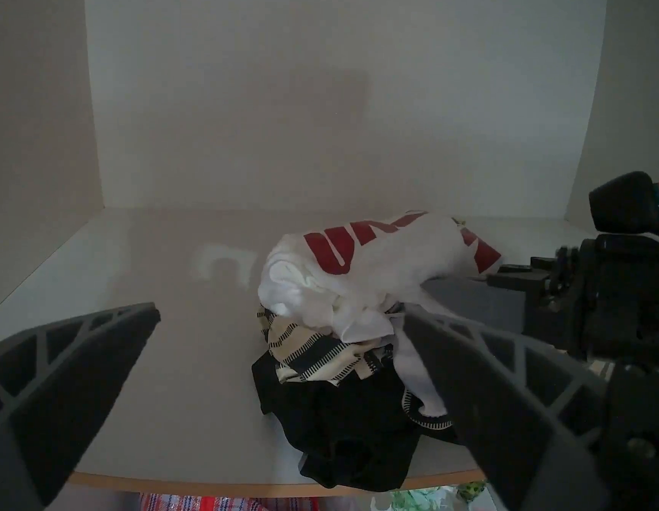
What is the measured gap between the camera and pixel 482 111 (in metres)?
0.68

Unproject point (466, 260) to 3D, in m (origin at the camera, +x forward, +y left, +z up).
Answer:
(0.293, -0.106, -0.005)

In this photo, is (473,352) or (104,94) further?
(104,94)

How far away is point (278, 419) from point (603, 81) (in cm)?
83.1

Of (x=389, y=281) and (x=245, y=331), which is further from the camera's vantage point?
(x=245, y=331)

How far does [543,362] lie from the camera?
7.8 centimetres

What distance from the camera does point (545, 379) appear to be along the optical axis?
77mm

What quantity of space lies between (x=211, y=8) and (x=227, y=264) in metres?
0.41

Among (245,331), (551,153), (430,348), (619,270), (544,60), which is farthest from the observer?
(551,153)

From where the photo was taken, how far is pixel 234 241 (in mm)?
585

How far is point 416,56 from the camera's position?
2.002ft

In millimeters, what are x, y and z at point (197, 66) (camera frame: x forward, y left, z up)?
(561, 218, 315)

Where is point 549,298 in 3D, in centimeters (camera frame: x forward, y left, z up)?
(22.1, -13.0, -2.7)

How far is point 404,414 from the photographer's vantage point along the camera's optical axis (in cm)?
27.2

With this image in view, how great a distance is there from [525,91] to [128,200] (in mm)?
785

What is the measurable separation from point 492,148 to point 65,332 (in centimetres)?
77.5

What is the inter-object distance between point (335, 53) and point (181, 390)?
553 millimetres

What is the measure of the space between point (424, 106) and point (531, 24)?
0.823ft

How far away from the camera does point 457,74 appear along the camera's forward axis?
2.088 ft

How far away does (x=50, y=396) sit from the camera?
0.06 m

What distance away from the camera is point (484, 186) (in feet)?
2.46

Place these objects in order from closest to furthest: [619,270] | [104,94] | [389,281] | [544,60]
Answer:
[619,270], [389,281], [104,94], [544,60]

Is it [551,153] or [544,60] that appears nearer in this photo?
[544,60]
